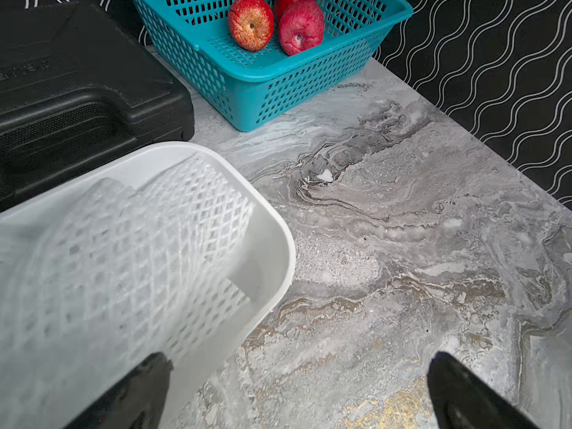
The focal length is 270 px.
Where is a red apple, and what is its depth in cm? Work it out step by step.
Position in the image: (301, 27)
Opposite edges: (279, 34), (323, 18)
Span in pixels = √((323 − 279)² + (34 − 18)²) = 47 px
Real span ≈ 7.2 cm
Distance from the camera = focal length × real span / span in pixels = 270 × 7.2 / 47 = 41.4 cm
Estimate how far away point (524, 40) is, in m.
0.408
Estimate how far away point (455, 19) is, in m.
0.455
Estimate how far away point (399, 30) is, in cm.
52.6
